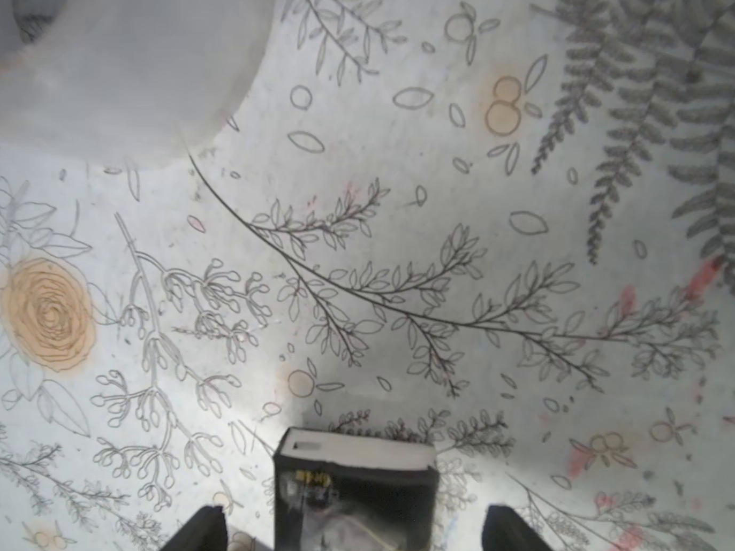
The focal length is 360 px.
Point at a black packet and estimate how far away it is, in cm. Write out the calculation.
Location: (357, 487)
Opposite edges: (274, 535), (431, 535)
Apparent size = 431 − 274 = 157 px
Real size ≈ 4.4 cm
Depth = focal length × real size ÷ apparent size = 360 × 4.4 ÷ 157 = 10.1 cm
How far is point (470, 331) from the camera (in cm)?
10.8
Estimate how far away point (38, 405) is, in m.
0.14
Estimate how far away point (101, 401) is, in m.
0.14
